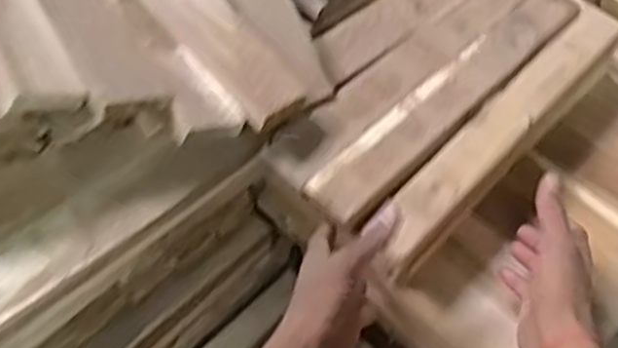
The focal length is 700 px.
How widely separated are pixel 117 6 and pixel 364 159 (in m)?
0.26

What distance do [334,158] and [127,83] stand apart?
18.6 cm

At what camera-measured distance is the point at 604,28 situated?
698 millimetres

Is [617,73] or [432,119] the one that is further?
[617,73]

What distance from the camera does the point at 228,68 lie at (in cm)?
65.0

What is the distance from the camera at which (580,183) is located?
2.336 feet

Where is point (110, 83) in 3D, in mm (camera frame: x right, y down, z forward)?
(-158, -76, 620)

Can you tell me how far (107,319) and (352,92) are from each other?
13.26 inches

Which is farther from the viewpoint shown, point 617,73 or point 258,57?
point 617,73

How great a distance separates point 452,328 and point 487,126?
194 millimetres

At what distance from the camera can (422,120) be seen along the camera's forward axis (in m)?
0.67

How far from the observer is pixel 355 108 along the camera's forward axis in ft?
2.23

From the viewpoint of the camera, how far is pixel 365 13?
0.75 m

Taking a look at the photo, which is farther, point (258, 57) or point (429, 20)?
point (429, 20)

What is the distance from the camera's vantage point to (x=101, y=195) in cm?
67.3

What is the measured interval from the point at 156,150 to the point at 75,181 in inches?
2.91

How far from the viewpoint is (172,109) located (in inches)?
24.54

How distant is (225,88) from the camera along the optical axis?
0.64 metres

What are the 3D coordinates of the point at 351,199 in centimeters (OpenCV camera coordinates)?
(4.0, 2.2, 62.8)

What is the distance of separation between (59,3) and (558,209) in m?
0.46

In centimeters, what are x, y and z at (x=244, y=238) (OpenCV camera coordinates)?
(-6.7, 7.1, 82.7)
